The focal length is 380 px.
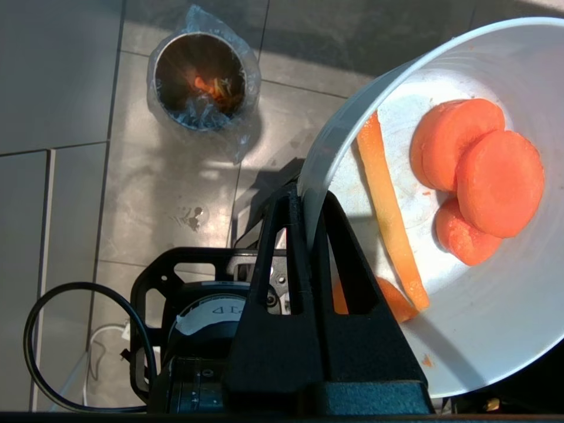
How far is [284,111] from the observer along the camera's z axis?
105.8 cm

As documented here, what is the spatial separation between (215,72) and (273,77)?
0.222 metres

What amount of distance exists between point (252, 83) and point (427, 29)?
59.8cm

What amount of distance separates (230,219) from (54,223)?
0.500 m

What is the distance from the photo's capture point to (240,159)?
106.9 cm

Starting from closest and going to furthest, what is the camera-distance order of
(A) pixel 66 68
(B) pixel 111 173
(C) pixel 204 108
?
(A) pixel 66 68 → (C) pixel 204 108 → (B) pixel 111 173

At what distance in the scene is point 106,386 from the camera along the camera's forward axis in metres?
1.164

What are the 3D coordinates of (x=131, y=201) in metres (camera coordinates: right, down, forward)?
(-0.427, -0.027, 1.043)

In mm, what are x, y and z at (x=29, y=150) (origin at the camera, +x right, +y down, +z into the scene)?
(-378, -91, 548)

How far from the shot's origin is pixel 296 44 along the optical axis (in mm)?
1021

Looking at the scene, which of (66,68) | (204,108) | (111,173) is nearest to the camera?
(66,68)

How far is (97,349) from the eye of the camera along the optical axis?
1132 millimetres

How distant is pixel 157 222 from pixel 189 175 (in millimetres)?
164

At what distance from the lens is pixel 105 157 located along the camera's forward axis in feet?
3.278

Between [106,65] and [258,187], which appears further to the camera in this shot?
[258,187]

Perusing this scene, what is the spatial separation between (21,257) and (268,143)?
671 millimetres

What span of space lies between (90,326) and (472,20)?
1397 mm

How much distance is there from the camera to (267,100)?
3.424ft

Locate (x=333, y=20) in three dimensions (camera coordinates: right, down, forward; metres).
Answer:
(0.130, -0.508, 1.022)

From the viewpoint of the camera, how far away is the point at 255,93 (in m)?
0.793

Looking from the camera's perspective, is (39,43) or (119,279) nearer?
(39,43)

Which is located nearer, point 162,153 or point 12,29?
point 12,29

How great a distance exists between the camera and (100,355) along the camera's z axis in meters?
1.138
